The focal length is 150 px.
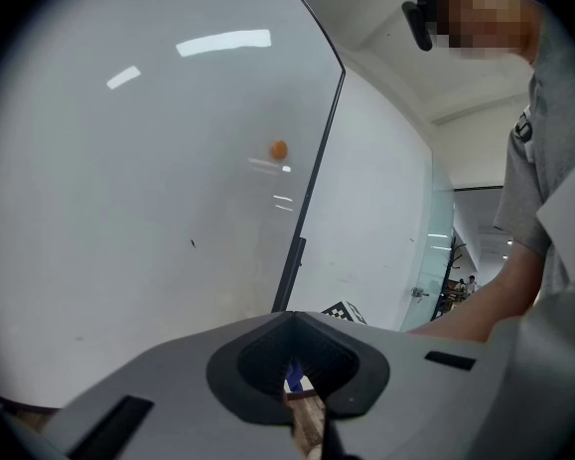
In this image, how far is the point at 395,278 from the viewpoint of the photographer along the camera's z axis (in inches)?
38.15

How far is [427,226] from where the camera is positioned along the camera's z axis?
1.107 metres

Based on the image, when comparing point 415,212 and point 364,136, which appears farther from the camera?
point 415,212

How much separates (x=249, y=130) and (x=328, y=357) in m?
0.260

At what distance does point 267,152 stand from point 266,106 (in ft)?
0.250

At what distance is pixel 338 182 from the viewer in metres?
0.789

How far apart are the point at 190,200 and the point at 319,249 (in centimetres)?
67.6

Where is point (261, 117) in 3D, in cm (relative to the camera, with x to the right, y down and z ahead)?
(-4.2, -17.3, 20.1)

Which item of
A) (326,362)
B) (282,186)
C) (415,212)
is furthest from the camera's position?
(415,212)

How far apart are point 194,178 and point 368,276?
1029mm

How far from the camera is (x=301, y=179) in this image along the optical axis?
0.981 ft

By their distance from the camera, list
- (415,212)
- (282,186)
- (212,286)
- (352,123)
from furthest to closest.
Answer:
(415,212) > (352,123) > (282,186) > (212,286)

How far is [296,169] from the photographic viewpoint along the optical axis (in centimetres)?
28.3

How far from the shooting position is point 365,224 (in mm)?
854

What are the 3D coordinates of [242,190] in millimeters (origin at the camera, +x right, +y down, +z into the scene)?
(-64, -57, 209)

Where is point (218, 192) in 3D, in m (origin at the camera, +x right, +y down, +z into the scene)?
(-0.088, -0.049, 0.183)

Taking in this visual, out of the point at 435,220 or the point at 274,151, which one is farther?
the point at 435,220

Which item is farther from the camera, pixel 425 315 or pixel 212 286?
pixel 425 315

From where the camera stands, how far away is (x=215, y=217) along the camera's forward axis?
0.609ft

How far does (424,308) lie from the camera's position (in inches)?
44.89

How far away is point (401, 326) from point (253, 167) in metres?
1.716

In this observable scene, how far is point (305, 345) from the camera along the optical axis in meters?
0.081

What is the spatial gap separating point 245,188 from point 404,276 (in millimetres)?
1383
